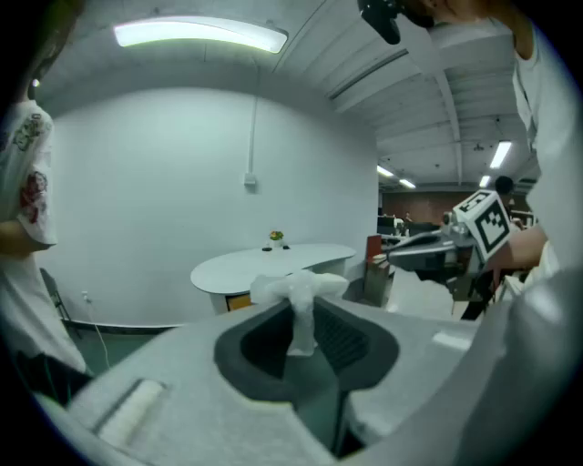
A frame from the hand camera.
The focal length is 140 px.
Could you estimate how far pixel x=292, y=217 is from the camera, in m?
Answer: 1.250 meters
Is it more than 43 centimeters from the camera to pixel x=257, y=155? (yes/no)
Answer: yes
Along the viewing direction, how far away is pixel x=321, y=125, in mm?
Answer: 1295 millimeters
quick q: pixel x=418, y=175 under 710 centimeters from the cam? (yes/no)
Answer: yes
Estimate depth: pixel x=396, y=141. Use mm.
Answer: 1979 millimeters
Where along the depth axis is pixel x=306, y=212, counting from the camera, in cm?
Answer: 132.0 centimeters
